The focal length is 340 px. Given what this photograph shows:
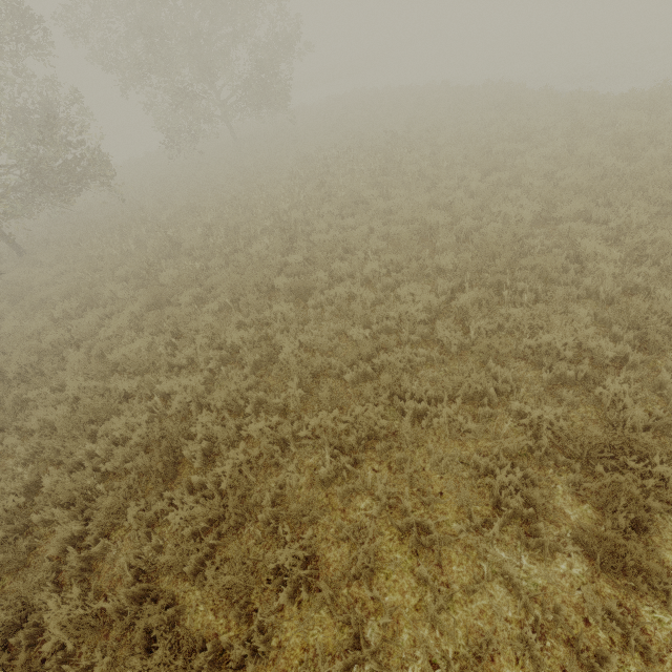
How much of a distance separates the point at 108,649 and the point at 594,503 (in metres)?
5.78

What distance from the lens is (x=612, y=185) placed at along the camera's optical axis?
8.23 metres

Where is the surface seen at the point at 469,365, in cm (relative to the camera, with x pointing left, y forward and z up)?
(-195, 489, -44)

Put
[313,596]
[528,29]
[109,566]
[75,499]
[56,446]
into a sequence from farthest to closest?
[528,29] > [56,446] > [75,499] > [109,566] > [313,596]

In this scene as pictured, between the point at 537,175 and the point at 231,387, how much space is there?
9.60 m

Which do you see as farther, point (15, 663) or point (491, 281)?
point (491, 281)

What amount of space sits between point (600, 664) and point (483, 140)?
1438cm

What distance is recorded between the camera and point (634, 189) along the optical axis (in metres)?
7.74

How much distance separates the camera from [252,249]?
9.65 meters

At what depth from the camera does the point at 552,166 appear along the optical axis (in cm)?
955

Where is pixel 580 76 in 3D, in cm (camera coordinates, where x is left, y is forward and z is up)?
(-1319, 1816, 1404)

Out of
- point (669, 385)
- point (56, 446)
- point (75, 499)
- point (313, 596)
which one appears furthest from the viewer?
point (56, 446)

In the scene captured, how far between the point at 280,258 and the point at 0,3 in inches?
543

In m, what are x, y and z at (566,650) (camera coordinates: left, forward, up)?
(-2.09, 3.04, -2.85)

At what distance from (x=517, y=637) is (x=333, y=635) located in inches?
70.1

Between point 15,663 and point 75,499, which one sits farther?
point 75,499

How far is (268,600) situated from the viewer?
384cm

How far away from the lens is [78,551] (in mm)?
4781

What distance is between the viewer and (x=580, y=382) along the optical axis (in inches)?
188

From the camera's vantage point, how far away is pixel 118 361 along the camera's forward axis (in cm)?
721

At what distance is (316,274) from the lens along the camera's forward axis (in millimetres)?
8023

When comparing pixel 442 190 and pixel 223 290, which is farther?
pixel 442 190
